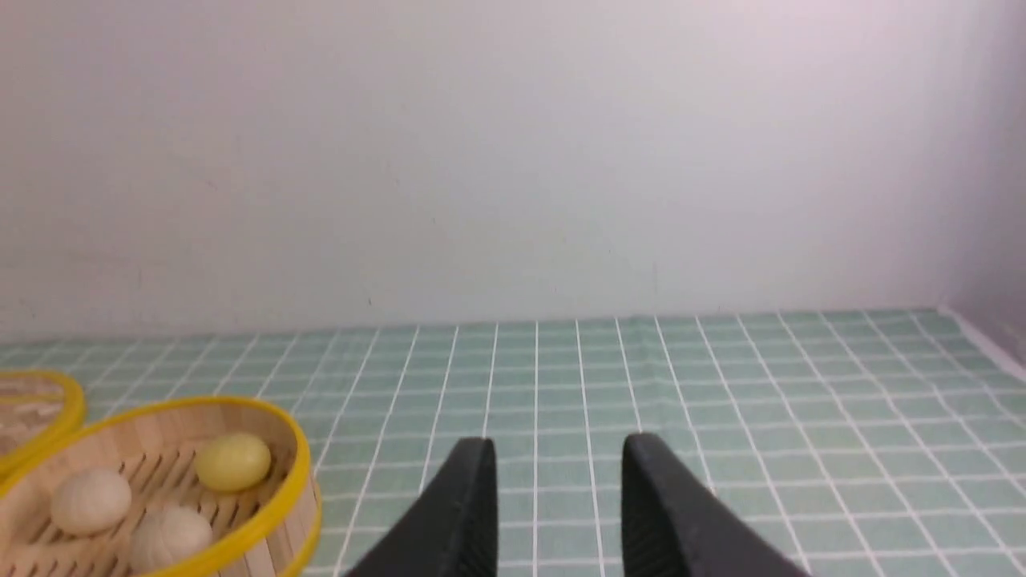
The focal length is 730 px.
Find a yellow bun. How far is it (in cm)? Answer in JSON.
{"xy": [233, 457], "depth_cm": 55.4}
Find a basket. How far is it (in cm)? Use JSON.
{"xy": [265, 518], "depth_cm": 48.8}
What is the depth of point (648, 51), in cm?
72.2
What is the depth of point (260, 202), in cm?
80.3
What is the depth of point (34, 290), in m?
0.860
